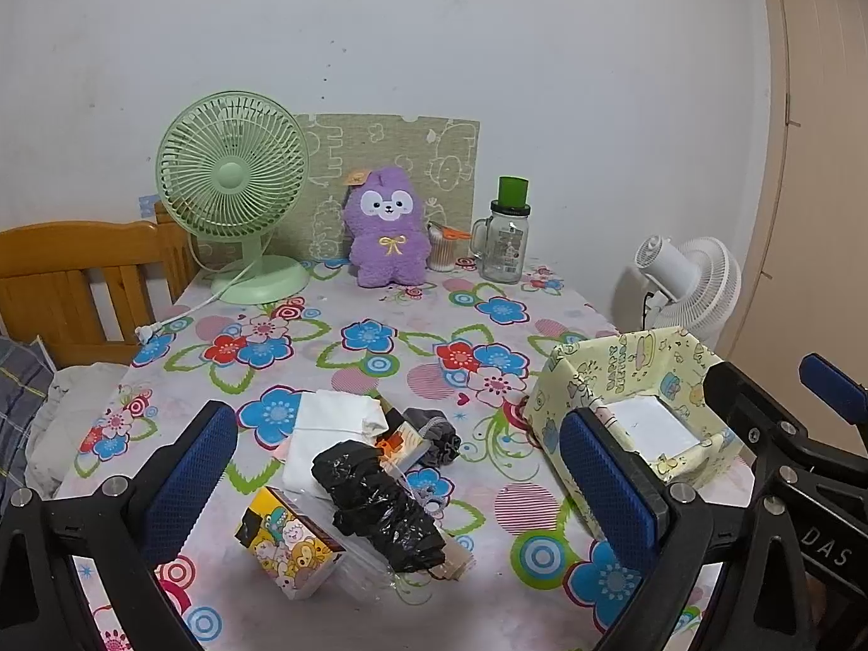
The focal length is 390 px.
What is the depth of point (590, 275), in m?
0.883
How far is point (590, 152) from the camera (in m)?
0.746
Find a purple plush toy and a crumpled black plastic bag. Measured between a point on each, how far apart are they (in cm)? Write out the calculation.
Purple plush toy: at (388, 231), depth ≈ 63.3 cm
Crumpled black plastic bag: at (377, 503), depth ≈ 23.2 cm
Difference in the image plane ≈ 24.0 cm
Depth difference = 63.3 − 23.2 = 40.1 cm
Straight-line distance = √(difference in the image plane² + depth difference²) = √(24.0² + 40.1²) = 46.7 cm
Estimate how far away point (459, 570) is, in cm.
21.8
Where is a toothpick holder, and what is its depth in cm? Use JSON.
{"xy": [443, 250], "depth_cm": 70.4}
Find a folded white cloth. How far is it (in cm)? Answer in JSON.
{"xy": [333, 433], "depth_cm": 28.9}
